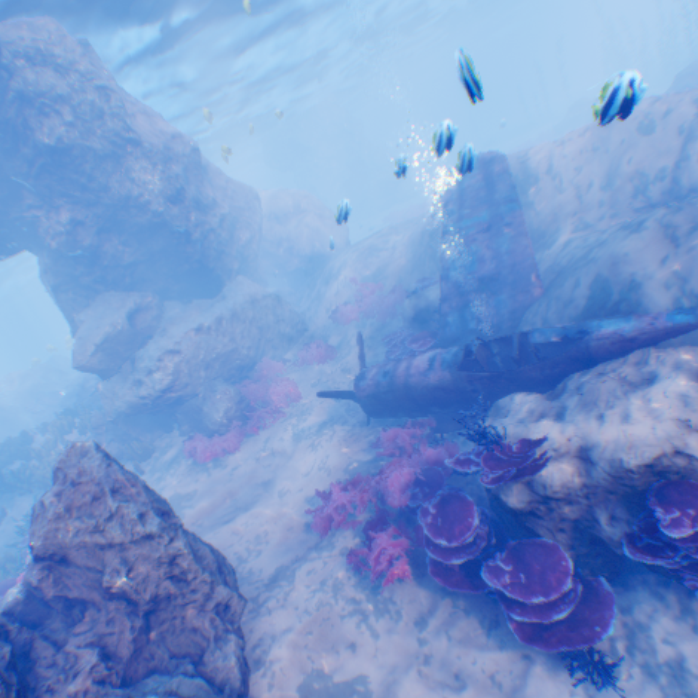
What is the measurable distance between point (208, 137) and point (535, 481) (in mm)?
41387

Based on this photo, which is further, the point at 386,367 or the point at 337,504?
the point at 386,367

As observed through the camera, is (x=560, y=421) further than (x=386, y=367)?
No

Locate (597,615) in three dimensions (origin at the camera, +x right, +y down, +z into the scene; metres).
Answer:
(3.34, 3.63, 6.41)

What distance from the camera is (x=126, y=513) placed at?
686 cm

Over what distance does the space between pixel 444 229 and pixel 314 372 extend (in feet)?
22.2

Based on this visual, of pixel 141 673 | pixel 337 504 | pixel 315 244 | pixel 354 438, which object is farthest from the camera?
pixel 315 244

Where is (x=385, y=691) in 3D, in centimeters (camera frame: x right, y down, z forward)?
(52, 499, 652)

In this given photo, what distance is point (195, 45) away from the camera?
2162 cm

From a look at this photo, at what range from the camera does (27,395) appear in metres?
29.5

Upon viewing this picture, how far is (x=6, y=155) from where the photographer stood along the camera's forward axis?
44.8 ft

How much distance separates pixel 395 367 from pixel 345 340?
7.25m

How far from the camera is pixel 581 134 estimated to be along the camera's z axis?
552 inches

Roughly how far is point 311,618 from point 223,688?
2.10 m

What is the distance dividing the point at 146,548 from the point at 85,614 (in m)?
1.47

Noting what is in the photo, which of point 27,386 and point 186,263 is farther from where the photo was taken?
point 27,386

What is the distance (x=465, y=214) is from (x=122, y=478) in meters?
10.8

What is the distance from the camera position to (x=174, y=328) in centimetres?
1604

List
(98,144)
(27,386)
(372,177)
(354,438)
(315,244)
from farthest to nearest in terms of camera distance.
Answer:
(372,177)
(27,386)
(315,244)
(98,144)
(354,438)

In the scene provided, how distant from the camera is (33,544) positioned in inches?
263

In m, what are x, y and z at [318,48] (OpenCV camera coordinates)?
(-2.22, -19.63, 33.42)

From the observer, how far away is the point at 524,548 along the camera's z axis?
692 cm

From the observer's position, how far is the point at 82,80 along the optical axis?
13831mm
